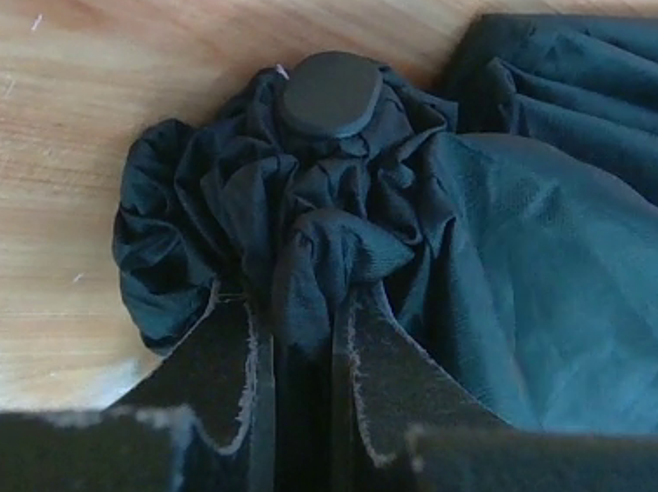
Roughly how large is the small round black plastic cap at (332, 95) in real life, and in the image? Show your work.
True size ~ 1.5 cm
Edge pixels: (286, 84), (375, 107)
Apparent size = sqrt((375 - 286)**2 + (107 - 84)**2) = 92 px
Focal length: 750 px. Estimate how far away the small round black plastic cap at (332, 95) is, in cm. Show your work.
Depth = focal length * true size / apparent size = 750 * 1.5 / 92 = 12.2 cm
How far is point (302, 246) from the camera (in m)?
0.113
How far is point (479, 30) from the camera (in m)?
0.156
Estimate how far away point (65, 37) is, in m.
0.105
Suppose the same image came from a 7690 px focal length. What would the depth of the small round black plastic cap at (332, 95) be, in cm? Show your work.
Depth = focal length * true size / apparent size = 7690 * 1.5 / 92 = 125.4 cm
